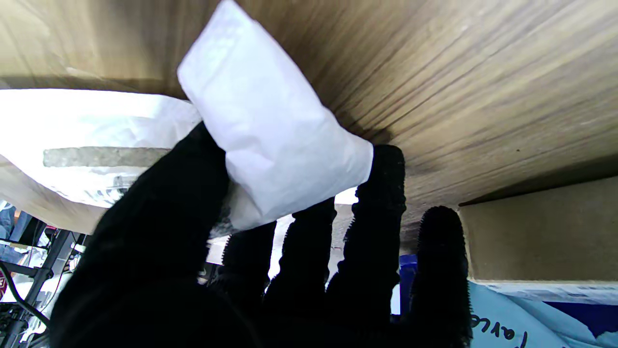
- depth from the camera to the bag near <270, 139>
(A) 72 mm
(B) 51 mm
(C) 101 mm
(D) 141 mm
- A
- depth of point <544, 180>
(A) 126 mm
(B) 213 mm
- A
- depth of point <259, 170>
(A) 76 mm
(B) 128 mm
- A
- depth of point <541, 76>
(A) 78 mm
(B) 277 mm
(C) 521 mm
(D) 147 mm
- A
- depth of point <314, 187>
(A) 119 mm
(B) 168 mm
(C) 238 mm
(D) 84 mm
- D
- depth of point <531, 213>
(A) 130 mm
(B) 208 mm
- A
